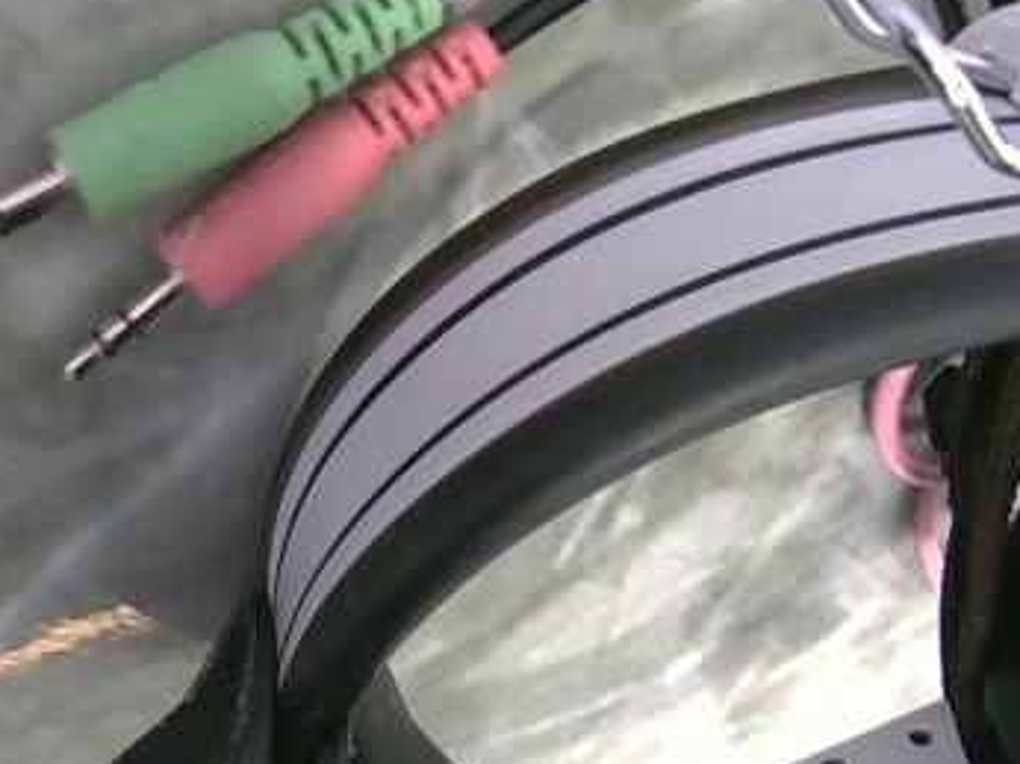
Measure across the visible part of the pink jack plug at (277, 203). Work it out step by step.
Real size ≈ 5.0 cm
Edges: (68, 375), (486, 33)
Size in the image = √((486 − 68)² + (375 − 33)²) = 540 px
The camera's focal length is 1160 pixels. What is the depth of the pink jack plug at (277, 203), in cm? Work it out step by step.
Depth = focal length × real size / size in the image = 1160 × 5.0 / 540 = 10.7 cm
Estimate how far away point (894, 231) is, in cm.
9.0
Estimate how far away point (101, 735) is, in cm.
15.2
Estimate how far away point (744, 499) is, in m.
0.195
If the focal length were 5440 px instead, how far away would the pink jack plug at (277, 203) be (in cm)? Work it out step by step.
Depth = focal length × real size / size in the image = 5440 × 5.0 / 540 = 50.4 cm
